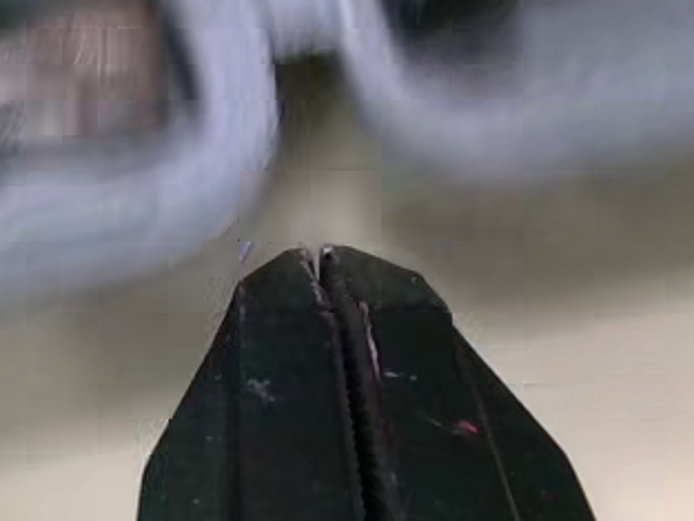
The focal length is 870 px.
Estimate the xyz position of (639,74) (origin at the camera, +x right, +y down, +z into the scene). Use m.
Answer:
(0.033, -0.021, 0.100)

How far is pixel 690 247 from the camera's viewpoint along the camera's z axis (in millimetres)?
108

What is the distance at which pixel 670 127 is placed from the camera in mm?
102

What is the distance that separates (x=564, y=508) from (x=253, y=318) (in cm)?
3.1

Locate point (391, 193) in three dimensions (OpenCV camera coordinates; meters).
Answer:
(0.005, -0.008, 0.104)

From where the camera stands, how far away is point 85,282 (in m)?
0.092

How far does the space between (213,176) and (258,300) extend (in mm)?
16

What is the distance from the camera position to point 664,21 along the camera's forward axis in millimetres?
106

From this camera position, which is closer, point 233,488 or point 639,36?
point 233,488

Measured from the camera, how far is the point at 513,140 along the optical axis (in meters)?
0.099

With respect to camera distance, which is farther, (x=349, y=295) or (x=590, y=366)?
(x=590, y=366)

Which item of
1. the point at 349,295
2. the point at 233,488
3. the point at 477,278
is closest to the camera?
the point at 233,488

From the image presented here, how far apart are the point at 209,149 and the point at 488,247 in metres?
0.036

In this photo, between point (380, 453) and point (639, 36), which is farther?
point (639, 36)

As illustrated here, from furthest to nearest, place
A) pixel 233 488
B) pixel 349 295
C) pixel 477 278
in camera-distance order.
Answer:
pixel 477 278
pixel 349 295
pixel 233 488

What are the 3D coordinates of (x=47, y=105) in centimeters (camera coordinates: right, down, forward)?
(-3.3, -1.7, 9.0)

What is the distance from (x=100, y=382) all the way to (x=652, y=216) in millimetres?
68

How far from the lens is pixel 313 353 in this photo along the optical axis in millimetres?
73

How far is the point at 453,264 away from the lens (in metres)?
0.104

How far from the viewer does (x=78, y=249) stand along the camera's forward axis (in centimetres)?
8.9

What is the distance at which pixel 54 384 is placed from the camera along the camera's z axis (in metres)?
0.096

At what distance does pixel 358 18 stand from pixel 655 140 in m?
0.037
